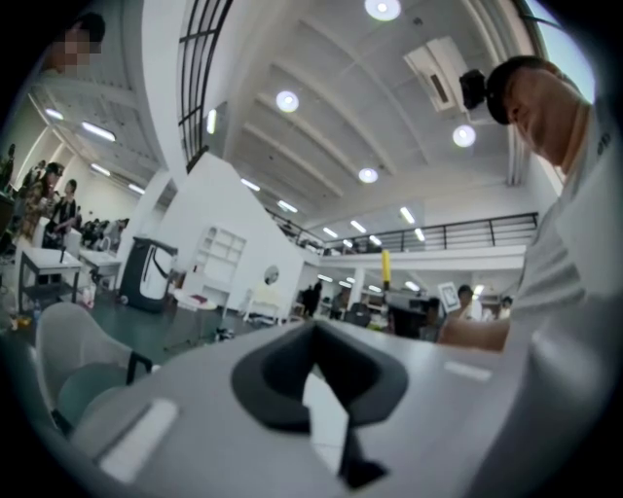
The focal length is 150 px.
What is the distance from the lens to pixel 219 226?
300.5cm

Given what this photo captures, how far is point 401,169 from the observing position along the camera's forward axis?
464.8cm

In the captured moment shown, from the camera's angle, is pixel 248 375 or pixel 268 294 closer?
pixel 248 375

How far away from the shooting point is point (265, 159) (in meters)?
5.776

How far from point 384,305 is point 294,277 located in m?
4.088

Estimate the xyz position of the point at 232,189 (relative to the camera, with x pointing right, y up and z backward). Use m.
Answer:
(-2.031, 1.510, -3.293)

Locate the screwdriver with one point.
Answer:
(386, 268)

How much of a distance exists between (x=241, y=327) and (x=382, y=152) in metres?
6.390

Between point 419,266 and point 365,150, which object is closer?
point 419,266

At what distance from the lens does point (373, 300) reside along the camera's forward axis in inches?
283.26

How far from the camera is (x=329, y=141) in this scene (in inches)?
182.88

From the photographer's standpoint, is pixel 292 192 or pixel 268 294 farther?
pixel 292 192

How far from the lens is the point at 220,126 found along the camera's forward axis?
129.91 inches

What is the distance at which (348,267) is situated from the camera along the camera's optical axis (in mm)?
5247

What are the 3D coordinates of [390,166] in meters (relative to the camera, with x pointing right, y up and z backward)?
(2.835, 2.970, -4.531)

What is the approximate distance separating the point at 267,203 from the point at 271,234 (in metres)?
4.889

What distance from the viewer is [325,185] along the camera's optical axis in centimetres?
639.3

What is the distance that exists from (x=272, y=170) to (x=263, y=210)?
380.9cm
